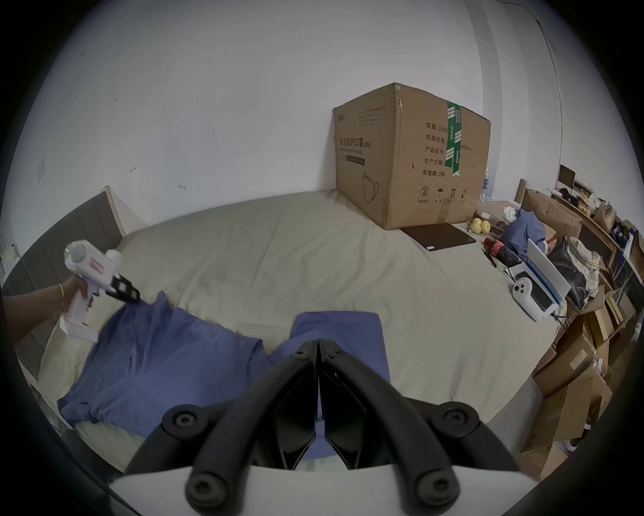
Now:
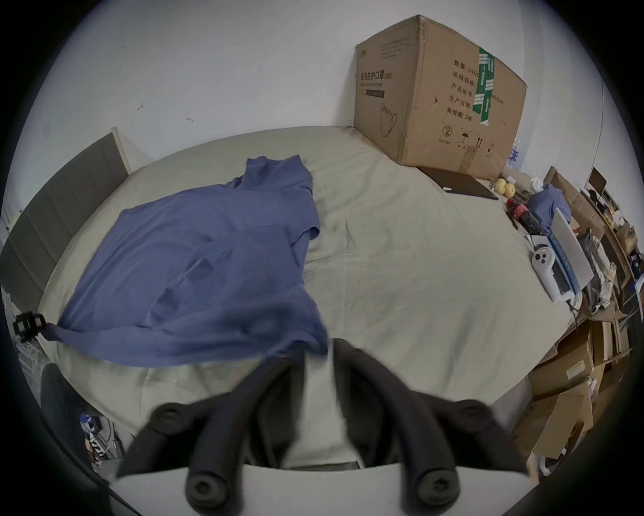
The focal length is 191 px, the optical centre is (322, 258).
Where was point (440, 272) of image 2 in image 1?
[433, 332]
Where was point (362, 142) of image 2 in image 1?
[348, 209]
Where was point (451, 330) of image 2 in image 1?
[448, 375]
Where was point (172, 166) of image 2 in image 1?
[170, 237]
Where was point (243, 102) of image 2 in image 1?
[233, 171]
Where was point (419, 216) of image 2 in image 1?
[410, 284]
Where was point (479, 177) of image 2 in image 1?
[456, 221]
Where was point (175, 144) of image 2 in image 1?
[169, 211]
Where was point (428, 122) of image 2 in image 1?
[407, 188]
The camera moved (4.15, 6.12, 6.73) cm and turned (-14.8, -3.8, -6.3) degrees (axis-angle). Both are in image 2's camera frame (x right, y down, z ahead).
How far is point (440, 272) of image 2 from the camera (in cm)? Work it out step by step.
Match in image 1: (433, 332)
Lens distortion: too large to triangulate
Depth ≈ 25.4 cm
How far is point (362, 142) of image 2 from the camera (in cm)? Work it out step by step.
Match in image 1: (348, 209)
Lens distortion: too large to triangulate
Depth ≈ 65.7 cm
